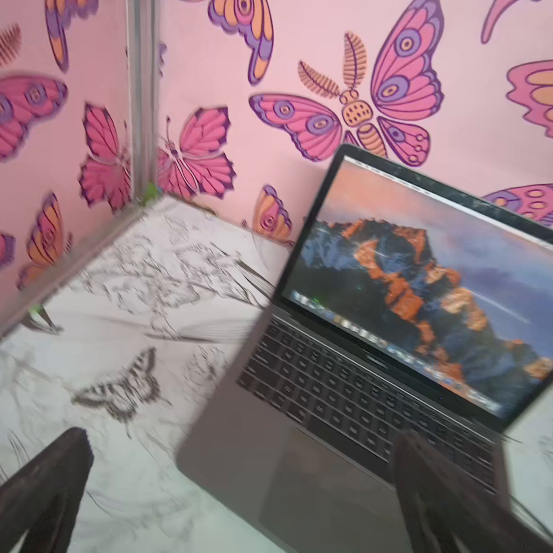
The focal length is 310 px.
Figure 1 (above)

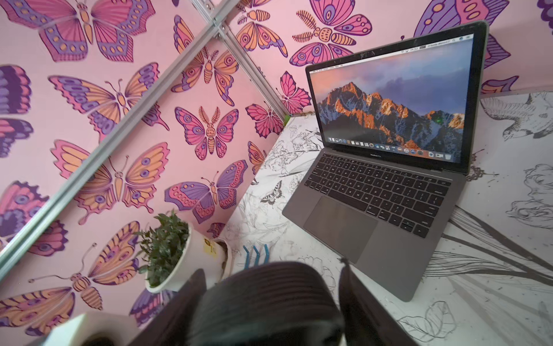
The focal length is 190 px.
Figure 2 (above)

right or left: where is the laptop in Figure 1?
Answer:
right
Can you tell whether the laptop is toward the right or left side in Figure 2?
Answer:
right
